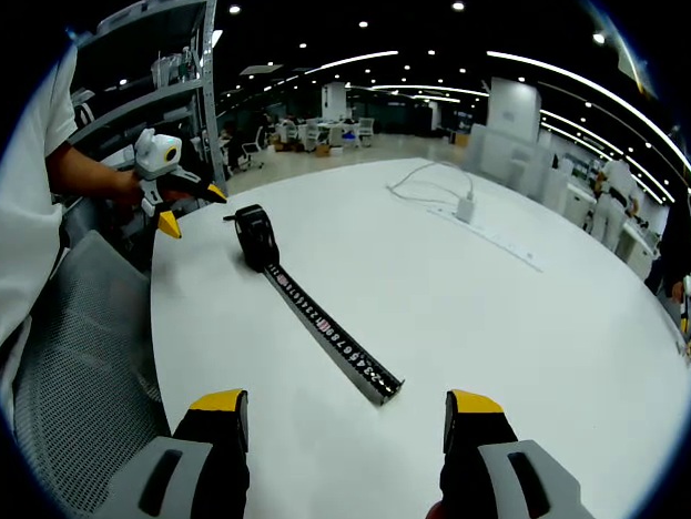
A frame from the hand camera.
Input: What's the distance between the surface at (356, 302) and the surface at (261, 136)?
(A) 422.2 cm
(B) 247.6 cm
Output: A
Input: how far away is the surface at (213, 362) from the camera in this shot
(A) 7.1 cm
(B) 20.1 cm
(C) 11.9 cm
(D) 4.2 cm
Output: B
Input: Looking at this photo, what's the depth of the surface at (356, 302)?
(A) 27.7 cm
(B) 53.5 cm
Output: A
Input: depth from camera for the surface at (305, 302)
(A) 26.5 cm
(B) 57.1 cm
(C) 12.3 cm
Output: A
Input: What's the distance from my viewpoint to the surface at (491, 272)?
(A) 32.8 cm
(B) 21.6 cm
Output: A
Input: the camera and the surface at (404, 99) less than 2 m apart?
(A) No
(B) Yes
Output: A
